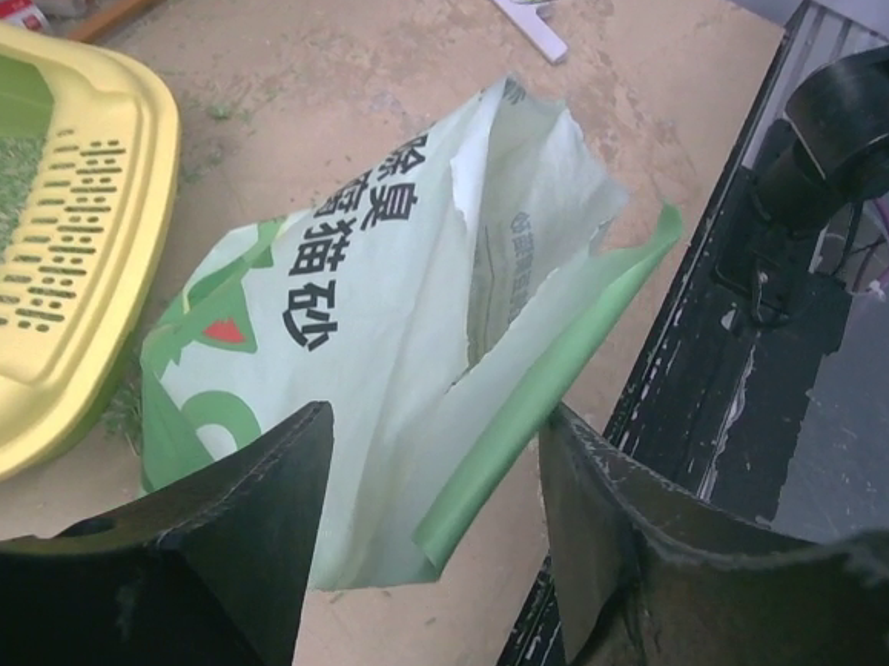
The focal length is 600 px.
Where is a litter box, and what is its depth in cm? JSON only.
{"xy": [56, 309], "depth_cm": 29.4}
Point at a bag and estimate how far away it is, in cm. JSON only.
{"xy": [295, 323], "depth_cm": 23.6}
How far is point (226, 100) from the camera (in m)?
0.480
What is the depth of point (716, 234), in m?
0.492
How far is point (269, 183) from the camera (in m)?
0.453
